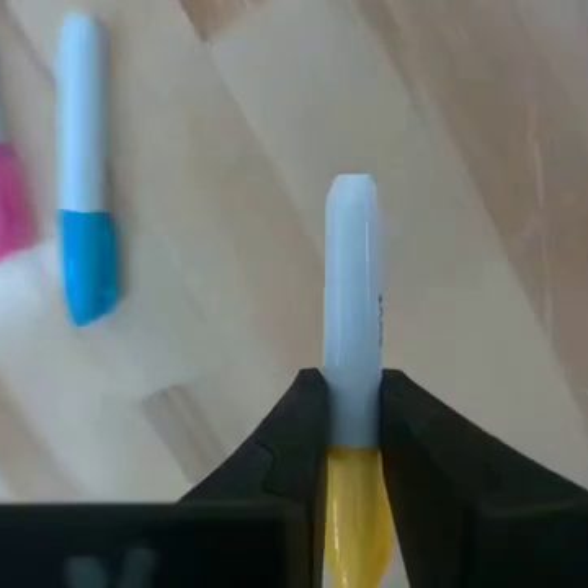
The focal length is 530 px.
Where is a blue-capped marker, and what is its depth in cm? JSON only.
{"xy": [87, 221], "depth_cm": 15.1}
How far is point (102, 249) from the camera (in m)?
0.155
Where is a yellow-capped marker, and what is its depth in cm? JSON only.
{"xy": [358, 523], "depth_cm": 9.8}
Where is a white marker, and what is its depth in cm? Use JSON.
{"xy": [351, 369], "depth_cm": 9.8}
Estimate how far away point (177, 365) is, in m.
0.169
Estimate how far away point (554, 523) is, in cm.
4.3
